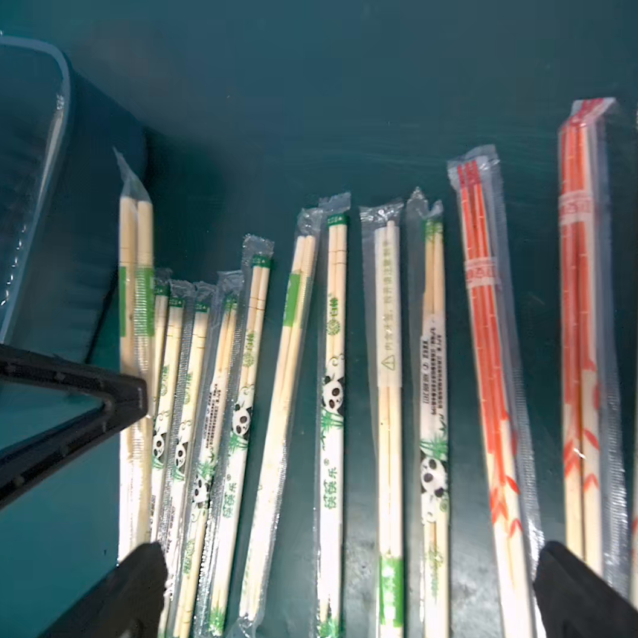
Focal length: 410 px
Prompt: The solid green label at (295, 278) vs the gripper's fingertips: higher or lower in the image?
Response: Higher

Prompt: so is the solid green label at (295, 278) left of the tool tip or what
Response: Yes

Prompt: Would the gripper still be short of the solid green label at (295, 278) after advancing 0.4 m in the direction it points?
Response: No

